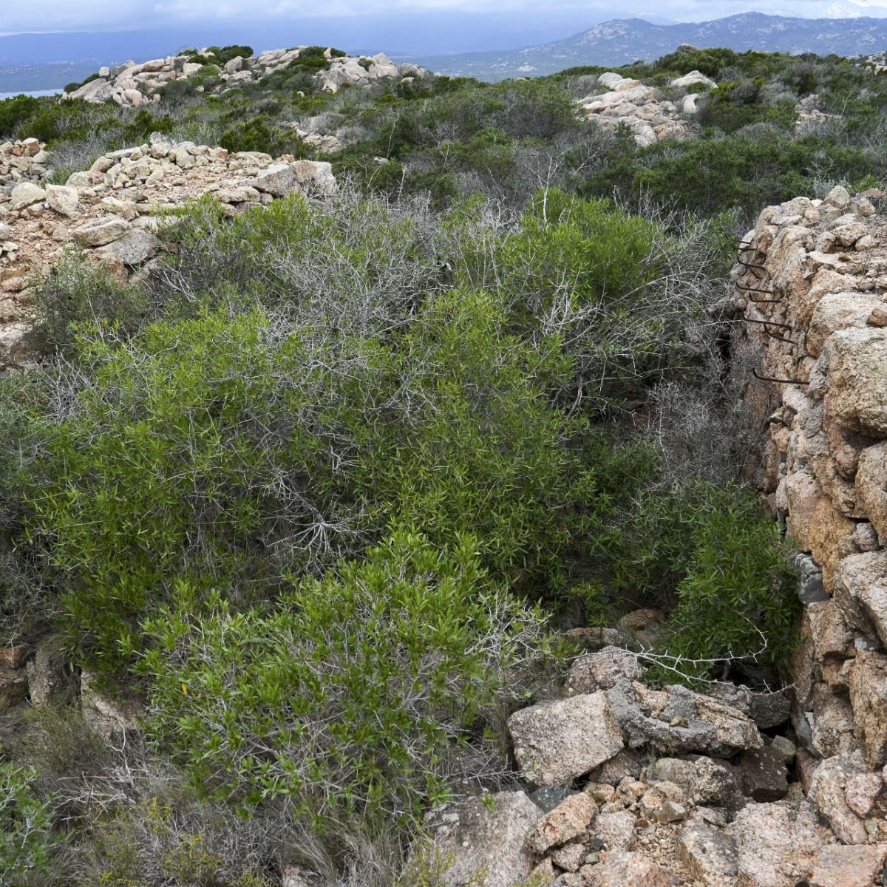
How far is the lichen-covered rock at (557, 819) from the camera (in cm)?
267.8
